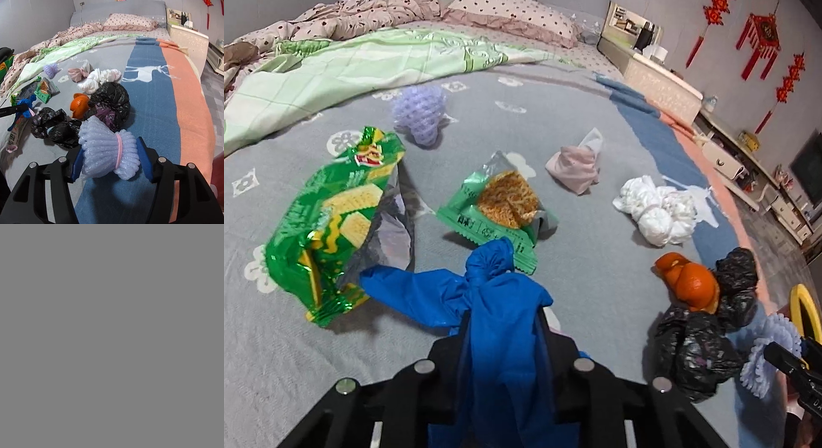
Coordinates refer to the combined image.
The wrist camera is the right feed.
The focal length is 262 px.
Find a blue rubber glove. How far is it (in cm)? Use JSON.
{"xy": [502, 303], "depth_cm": 12.0}
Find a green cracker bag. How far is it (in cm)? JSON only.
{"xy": [332, 223], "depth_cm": 9.7}
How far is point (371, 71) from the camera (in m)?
0.334
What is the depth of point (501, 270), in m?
0.138
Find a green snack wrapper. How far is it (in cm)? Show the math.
Location: (502, 210)
Opposite edges: (464, 180), (535, 243)
Size in the image = √((535 - 464)² + (243 - 180)²) = 95 px
True size ≈ 6.9 cm
Depth = focal length × true size / size in the image = 262 × 6.9 / 95 = 19.0 cm
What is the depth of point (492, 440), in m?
0.095
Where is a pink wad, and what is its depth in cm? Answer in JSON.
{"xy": [576, 167], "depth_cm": 23.6}
